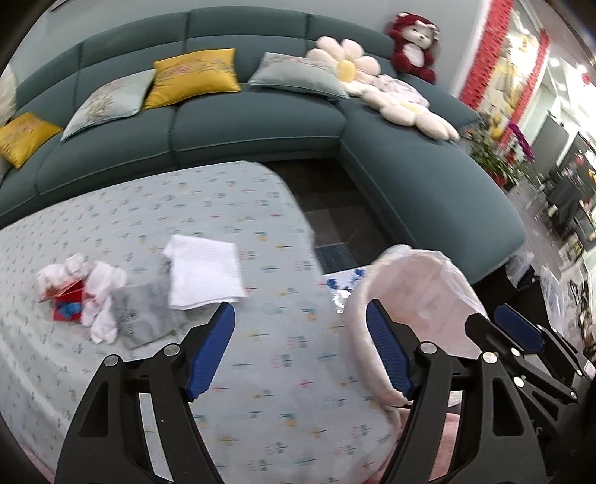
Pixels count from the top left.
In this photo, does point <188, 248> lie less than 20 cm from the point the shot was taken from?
No.

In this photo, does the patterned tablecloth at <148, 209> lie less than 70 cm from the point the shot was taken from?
Yes.

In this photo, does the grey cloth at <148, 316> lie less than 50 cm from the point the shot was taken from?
Yes.

